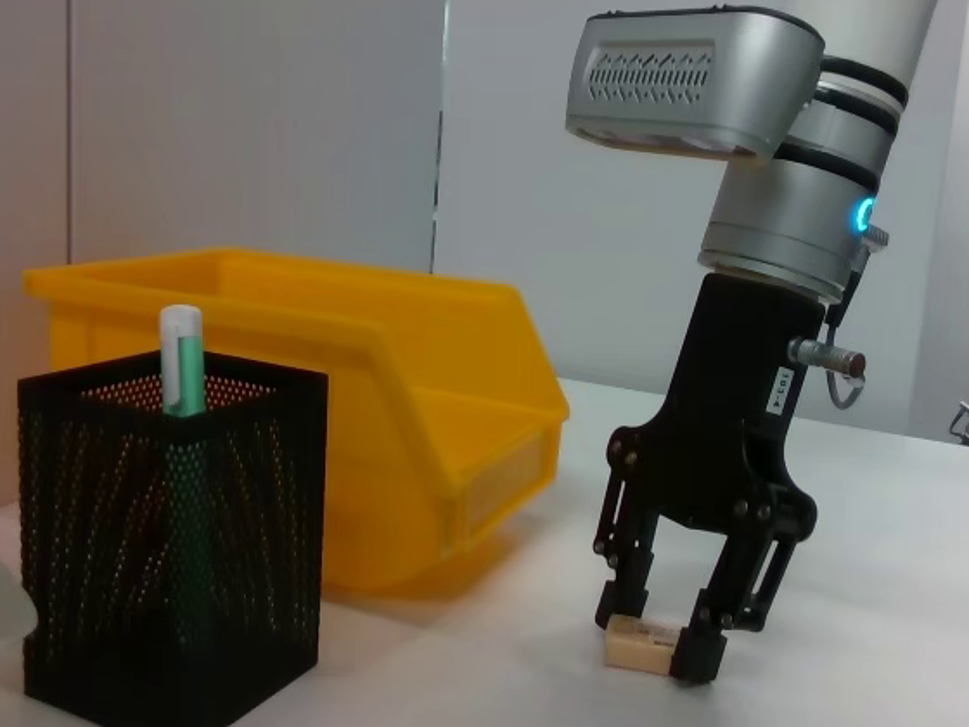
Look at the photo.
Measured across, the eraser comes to 3 cm.
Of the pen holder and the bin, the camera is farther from the bin.
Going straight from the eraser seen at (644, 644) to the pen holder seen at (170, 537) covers 18 cm.
